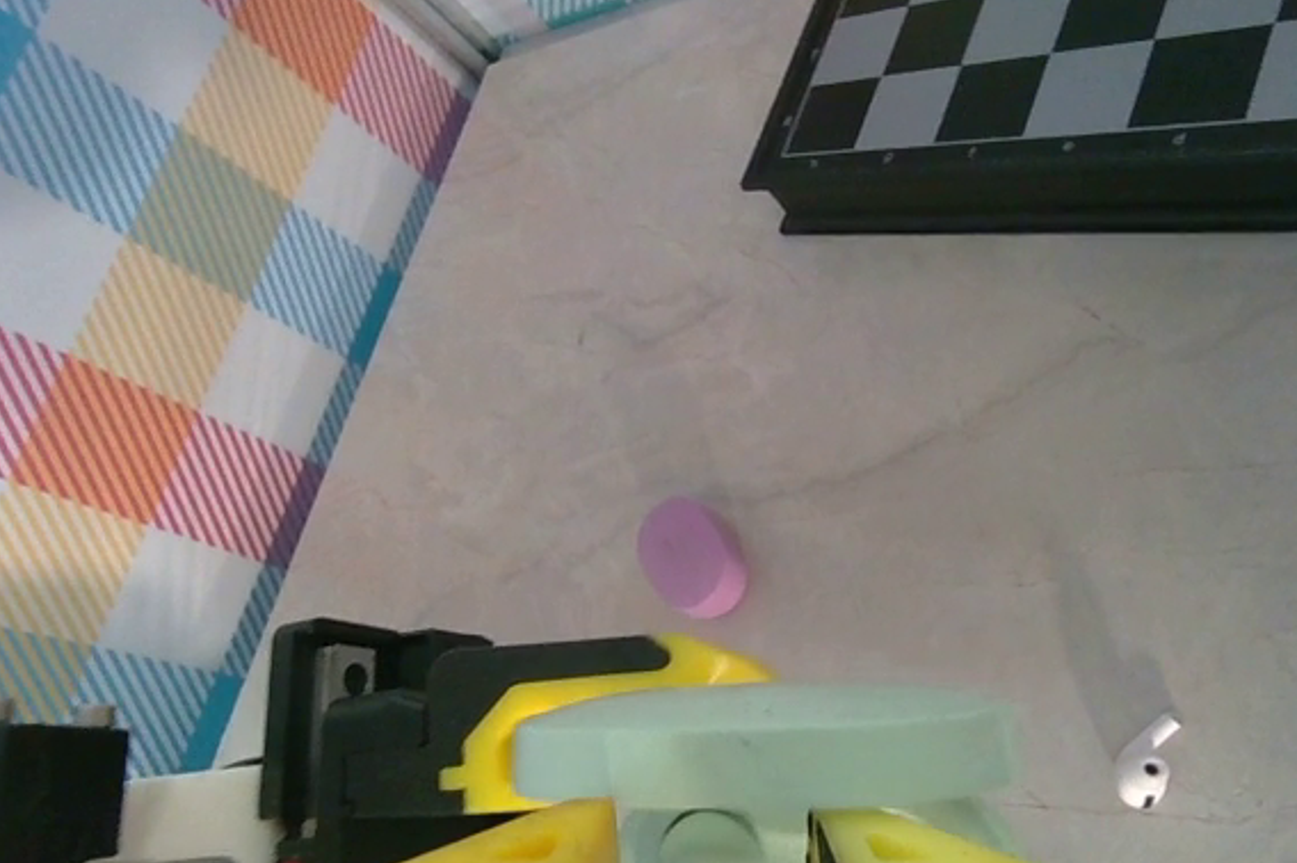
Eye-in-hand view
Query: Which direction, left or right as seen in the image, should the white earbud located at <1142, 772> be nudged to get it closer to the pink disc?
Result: left
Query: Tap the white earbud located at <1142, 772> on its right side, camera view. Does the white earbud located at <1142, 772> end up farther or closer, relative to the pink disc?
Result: closer
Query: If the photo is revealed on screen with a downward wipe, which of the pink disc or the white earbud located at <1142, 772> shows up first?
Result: the pink disc
